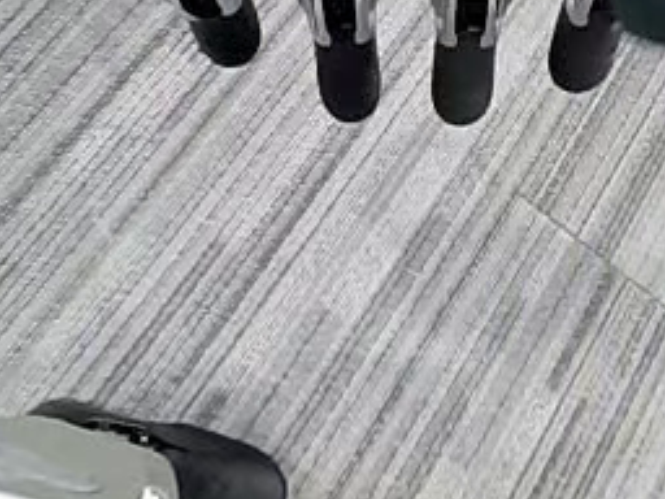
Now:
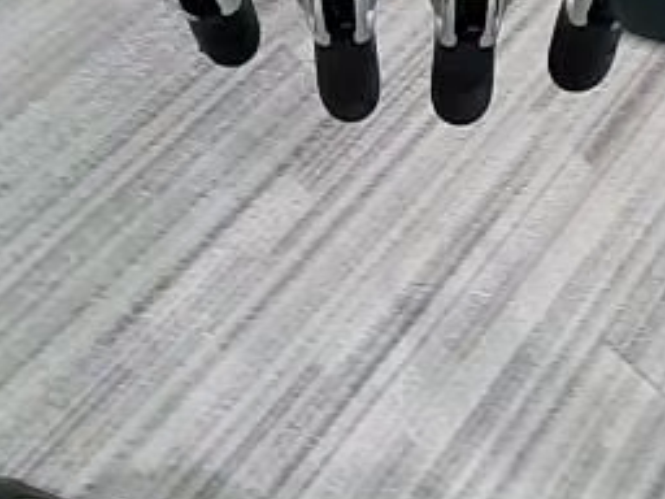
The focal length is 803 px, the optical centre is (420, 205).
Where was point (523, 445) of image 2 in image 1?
[441, 303]
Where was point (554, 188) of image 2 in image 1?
hidden
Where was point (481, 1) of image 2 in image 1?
on the gripper
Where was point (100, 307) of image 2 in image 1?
out of view
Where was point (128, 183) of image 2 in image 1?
out of view
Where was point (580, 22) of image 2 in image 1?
on the gripper
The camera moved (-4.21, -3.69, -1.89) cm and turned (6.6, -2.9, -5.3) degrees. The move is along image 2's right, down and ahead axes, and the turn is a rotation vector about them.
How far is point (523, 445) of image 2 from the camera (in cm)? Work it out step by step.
In image 1: (441, 303)
Lens distortion: small
Without the rotation = (441, 303) rotated by (-6.6, 2.9, 5.3) degrees = (469, 402)
Parallax in x = 469 - 523 = -54 px
Pixels from centre = 469 - 420 = 49 px
Depth = (focal length · move right - pixels from centre · move ahead) / parallax = (803 · (-4.21) - 49 · (-1.89)) / (-54) = (-3380.63 - (-92.61)) / (-54) = -3288.02 / (-54) = 60.9 cm
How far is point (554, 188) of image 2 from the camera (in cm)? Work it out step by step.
In image 1: hidden, so can't triangulate
Depth ≈ 68.4 cm
